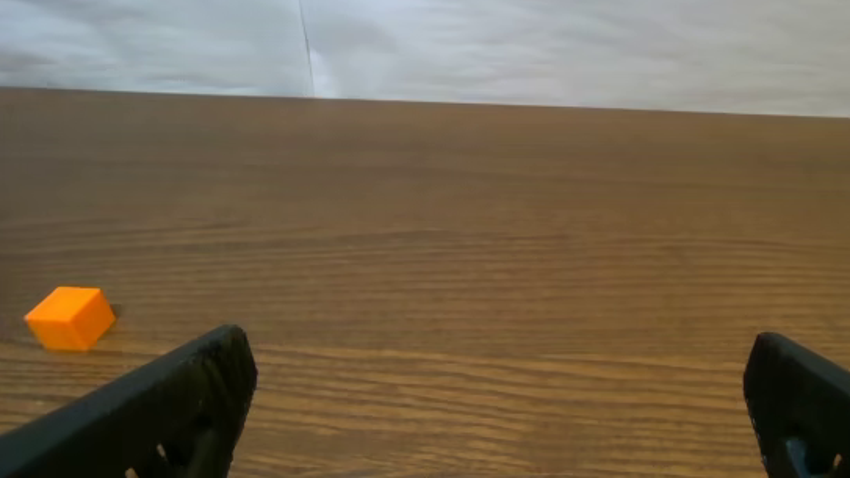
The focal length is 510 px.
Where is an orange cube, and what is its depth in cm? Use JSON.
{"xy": [71, 318], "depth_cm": 29.4}
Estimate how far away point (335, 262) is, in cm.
38.0
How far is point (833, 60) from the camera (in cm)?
59.5
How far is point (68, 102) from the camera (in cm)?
60.4
